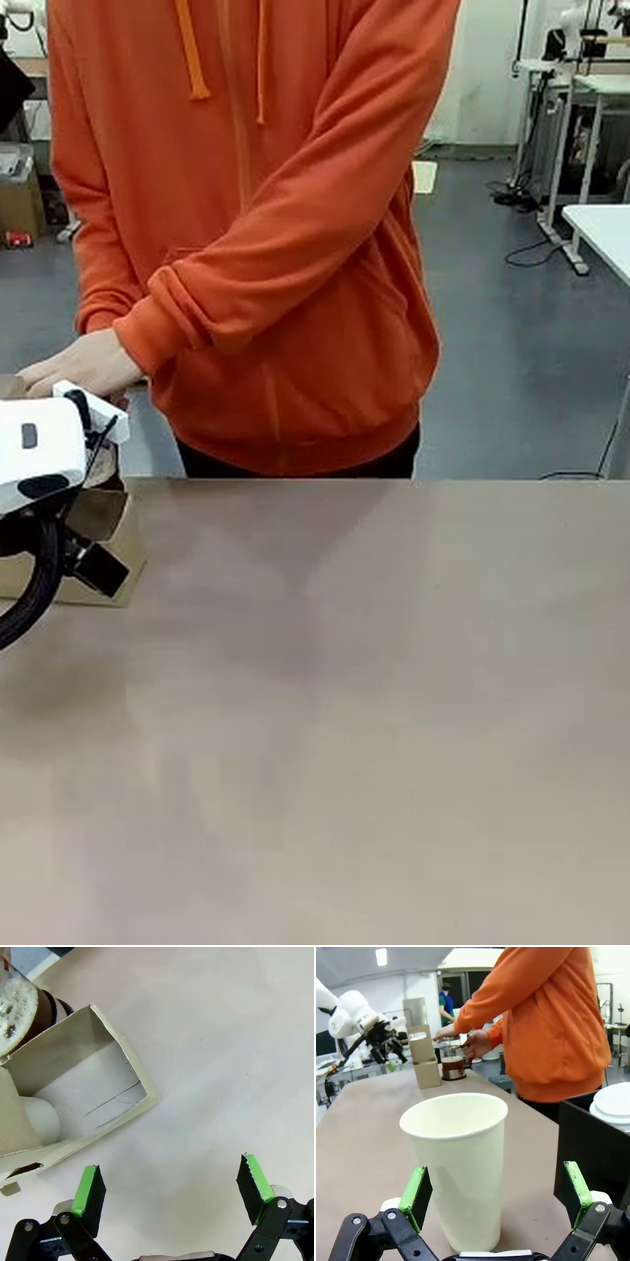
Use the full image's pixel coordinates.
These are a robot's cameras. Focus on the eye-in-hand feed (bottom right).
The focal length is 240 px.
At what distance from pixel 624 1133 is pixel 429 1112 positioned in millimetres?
170

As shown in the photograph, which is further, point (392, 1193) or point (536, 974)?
point (536, 974)

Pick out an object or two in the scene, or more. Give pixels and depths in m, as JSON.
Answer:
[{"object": "black box", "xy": [605, 1150], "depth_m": 0.191}, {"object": "bench", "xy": [351, 1144], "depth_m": 0.506}, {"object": "cup", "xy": [458, 1170], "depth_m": 0.168}]

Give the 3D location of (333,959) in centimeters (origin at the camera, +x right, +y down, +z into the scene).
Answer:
(-255.7, -263.5, 324.4)

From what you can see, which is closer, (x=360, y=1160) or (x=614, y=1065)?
(x=360, y=1160)

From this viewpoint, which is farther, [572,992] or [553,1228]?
[572,992]

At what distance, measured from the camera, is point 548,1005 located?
0.558 m

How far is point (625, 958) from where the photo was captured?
4117 mm

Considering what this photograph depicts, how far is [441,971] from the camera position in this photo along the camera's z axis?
5.578m

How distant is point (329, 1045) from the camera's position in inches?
109.36

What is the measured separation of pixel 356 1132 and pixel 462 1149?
1.630ft

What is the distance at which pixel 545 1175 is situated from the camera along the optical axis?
34.1 centimetres

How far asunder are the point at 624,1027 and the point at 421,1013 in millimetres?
5000

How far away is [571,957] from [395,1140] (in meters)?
0.623

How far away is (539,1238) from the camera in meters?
0.235

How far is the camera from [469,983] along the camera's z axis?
5785 millimetres

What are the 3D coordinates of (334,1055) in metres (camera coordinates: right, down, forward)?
(-1.883, -0.667, 2.824)

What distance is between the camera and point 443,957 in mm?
4913
